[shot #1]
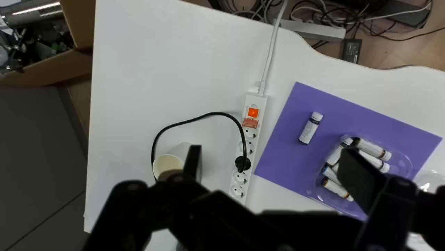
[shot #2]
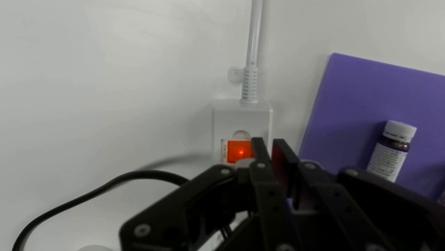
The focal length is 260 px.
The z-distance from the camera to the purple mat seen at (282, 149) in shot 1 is six hundred twenty-seven millimetres.
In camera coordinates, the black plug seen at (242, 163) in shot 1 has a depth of six hundred nine millimetres.
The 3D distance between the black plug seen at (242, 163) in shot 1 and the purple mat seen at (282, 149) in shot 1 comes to one hundred seven millimetres.
